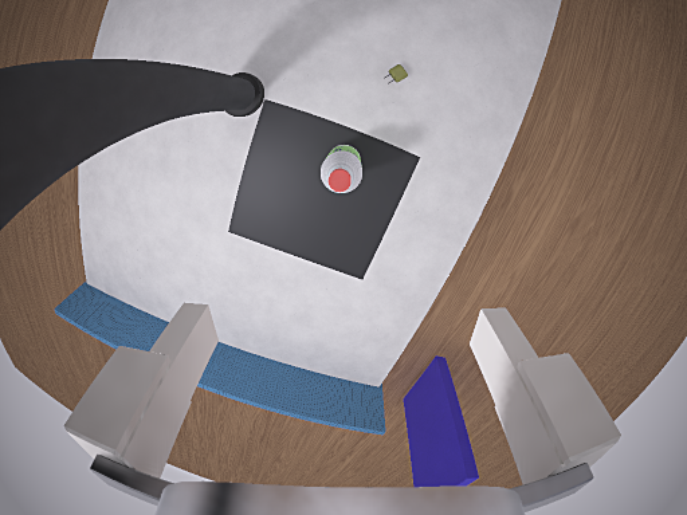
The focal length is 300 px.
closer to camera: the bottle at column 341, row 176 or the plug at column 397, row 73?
bottle
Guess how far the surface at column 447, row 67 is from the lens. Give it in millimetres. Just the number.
468
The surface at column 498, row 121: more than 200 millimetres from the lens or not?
Yes.
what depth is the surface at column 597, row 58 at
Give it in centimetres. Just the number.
89.0
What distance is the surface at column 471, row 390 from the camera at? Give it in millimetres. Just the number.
1912
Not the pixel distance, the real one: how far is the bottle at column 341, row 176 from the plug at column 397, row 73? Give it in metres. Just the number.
0.261
